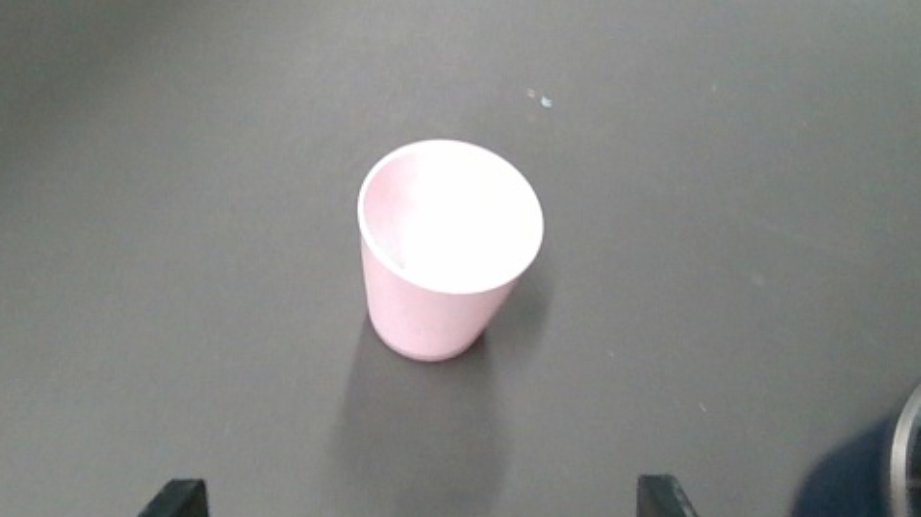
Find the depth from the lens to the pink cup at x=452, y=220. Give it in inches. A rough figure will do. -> Around 14 inches
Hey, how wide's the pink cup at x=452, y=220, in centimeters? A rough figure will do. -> Around 7 centimeters
